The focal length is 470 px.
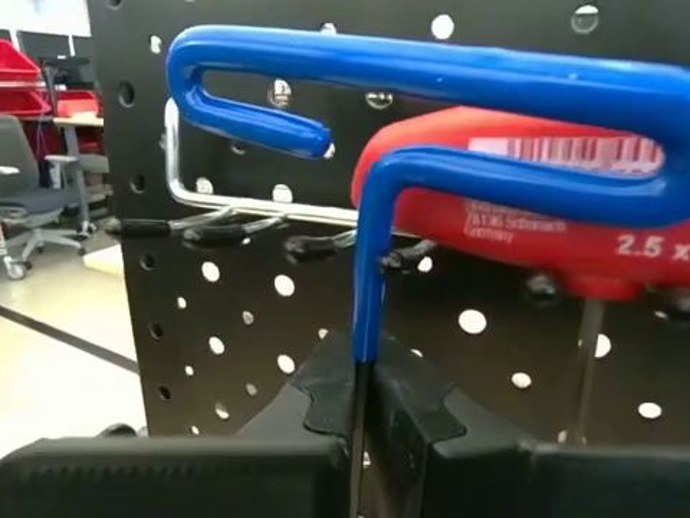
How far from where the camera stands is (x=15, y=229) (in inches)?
121.08

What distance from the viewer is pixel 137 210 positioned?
13.6 centimetres

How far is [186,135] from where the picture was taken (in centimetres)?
12.1

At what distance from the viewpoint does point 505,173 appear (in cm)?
6.6

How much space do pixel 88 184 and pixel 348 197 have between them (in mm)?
4033

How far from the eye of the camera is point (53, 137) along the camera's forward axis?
134.18 inches

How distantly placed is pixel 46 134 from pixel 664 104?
4124mm

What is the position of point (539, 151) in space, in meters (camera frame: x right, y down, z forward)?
(0.028, -0.015, 0.069)

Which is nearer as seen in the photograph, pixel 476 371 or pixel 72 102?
pixel 476 371

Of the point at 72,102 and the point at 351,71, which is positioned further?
the point at 72,102

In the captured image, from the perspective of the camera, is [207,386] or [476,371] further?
[207,386]

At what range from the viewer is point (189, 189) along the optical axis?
126 mm

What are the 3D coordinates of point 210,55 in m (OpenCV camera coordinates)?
(-0.022, -0.033, 0.073)

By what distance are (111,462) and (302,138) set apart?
0.06 metres

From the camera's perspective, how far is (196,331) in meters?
0.15

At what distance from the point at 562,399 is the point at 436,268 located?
0.135 ft

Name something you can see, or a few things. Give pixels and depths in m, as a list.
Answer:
- blue-handled hex key (429, 69): 0.061 m
- red handle (598, 230): 0.068 m

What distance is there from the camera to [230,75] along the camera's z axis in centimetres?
11.3
